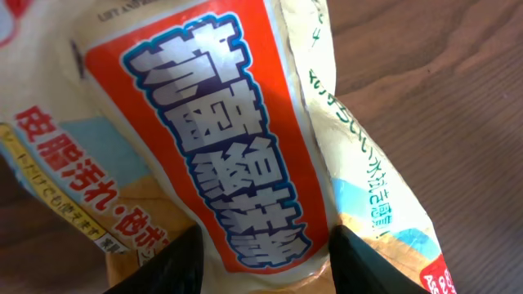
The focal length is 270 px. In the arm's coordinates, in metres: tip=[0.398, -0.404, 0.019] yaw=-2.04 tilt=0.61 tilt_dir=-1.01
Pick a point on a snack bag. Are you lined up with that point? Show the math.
Snack bag: pixel (178, 126)
Going straight down, the gripper lands at: (260, 241)
Offset right in the image ≈ -0.030 m
Offset up in the image ≈ 0.037 m
Image right, in the arm's axes = (cos(yaw), sin(yaw)) = (cos(-2.04), sin(-2.04)) = (-0.452, -0.892)
Image up, in the arm's axes = (-sin(yaw), cos(yaw)) = (0.892, -0.452)
Move = offset right * image right + offset up * image up = -0.030 * (-0.452, -0.892) + 0.037 * (0.892, -0.452) = (0.047, 0.010) m
New position = tip + move = (0.398, -0.404) + (0.047, 0.010) = (0.445, -0.394) m
Length of the move = sqrt(0.047^2 + 0.010^2) = 0.048 m
Lined up (within 0.02 m)? 0.048 >= 0.02, so no
